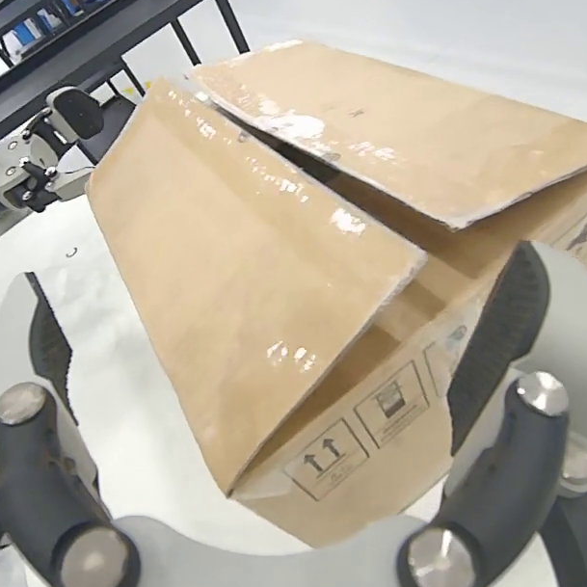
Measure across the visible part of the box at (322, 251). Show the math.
Real size ≈ 23.4 cm
Edge pixels: (182, 408), (470, 89)
Size in the image = sqrt((470 - 182)^2 + (408 - 89)^2) = 430 px
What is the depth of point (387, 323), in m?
0.20
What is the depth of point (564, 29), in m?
1.64
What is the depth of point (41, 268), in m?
0.64
